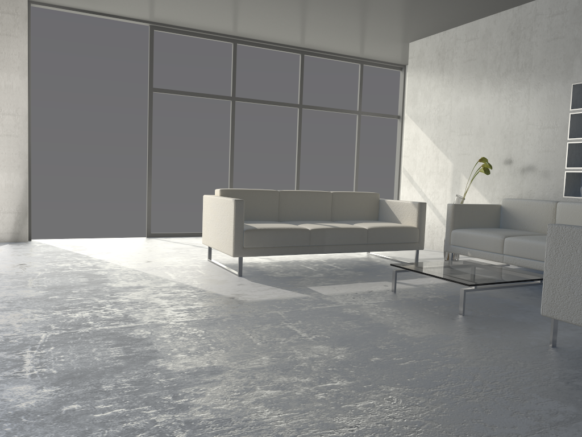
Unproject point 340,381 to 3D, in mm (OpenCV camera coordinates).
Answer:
(189, 618, 1912)

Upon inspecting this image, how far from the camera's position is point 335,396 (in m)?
1.77

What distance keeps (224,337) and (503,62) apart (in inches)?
164

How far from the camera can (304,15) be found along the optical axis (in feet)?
17.6

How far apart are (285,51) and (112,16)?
85.6 inches

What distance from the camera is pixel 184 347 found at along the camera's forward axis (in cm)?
222

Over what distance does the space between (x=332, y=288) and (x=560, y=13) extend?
3.25 meters

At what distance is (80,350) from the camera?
7.02 feet

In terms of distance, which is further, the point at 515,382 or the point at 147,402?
the point at 515,382

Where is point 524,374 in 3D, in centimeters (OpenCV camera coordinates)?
(95, 63, 206)

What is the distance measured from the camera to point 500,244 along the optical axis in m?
4.03

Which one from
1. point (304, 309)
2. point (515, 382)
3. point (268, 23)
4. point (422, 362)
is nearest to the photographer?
point (515, 382)

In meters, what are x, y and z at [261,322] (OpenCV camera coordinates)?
(-0.15, 0.55, 2.66)

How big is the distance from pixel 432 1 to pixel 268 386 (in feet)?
14.0

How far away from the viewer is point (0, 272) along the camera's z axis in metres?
3.68

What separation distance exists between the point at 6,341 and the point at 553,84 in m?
4.63

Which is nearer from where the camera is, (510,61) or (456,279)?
(456,279)

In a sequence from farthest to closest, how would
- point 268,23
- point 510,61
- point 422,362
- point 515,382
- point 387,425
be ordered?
point 268,23 > point 510,61 > point 422,362 > point 515,382 > point 387,425

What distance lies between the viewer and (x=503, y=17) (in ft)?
16.4

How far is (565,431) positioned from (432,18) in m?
4.69

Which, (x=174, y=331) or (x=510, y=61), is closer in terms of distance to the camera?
(x=174, y=331)

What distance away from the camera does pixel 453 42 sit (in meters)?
5.61

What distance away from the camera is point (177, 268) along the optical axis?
4092mm
